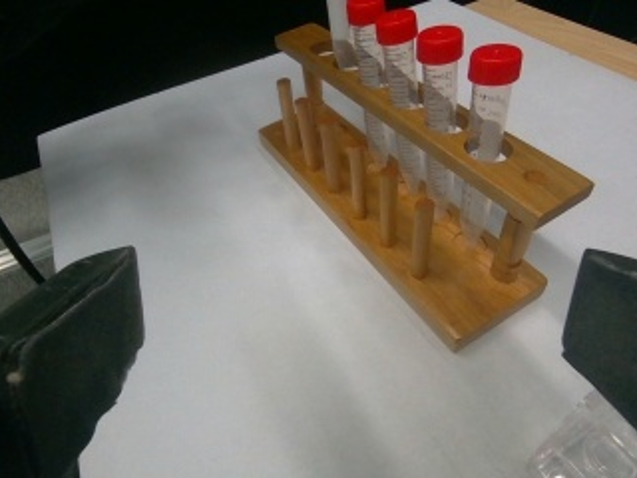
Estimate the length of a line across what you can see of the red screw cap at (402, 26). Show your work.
Real size ≈ 1.9 cm
Opposite edges: (377, 30), (417, 24)
Size in the image = √((417 − 377)² + (30 − 24)²) = 40 px
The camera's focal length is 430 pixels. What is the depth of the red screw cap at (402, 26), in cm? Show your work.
Distance from the camera = focal length × real size ÷ size in the image = 430 × 1.9 ÷ 40 = 20.4 cm
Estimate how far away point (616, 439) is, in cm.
18.1
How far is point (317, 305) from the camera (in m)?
0.26
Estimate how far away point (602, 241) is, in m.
0.27
